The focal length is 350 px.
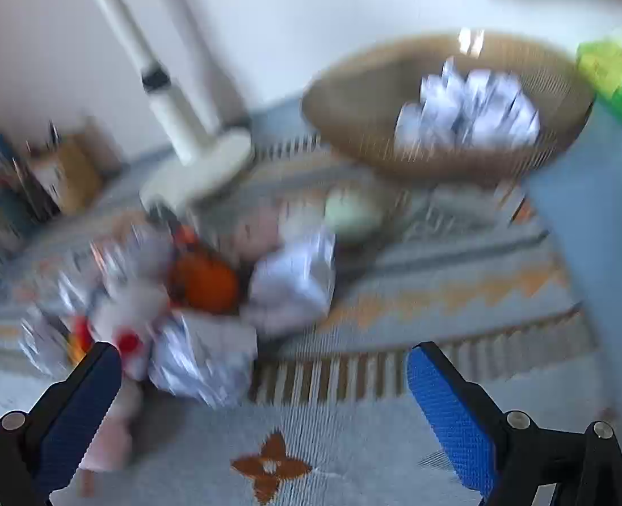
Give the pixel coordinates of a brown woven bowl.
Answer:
(348, 126)

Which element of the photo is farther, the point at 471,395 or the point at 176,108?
the point at 176,108

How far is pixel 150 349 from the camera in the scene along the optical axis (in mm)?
185

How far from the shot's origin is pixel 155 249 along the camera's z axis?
222mm

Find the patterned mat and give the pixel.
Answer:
(428,297)

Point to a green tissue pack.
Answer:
(621,76)

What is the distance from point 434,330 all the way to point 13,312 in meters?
0.516

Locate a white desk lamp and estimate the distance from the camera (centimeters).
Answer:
[196, 161], 41.9 centimeters

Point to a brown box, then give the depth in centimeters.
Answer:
(70, 172), 44.6 centimeters

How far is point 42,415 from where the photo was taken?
0.190 ft

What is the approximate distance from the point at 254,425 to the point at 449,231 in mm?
184

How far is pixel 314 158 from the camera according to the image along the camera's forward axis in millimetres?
365

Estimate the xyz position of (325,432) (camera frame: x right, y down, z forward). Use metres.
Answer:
(0.010, 0.096, 0.172)

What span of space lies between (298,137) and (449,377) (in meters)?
0.367

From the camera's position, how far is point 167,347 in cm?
18.3

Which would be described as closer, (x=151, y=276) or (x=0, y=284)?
(x=151, y=276)

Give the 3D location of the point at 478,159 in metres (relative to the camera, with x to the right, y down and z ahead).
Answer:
(0.100, -0.053, 0.185)

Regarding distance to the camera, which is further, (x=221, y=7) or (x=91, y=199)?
(x=91, y=199)

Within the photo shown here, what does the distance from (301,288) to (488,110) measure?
0.230 m

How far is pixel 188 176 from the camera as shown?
396 millimetres

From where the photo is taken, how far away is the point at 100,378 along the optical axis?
8.4cm

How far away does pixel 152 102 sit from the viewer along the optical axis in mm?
363
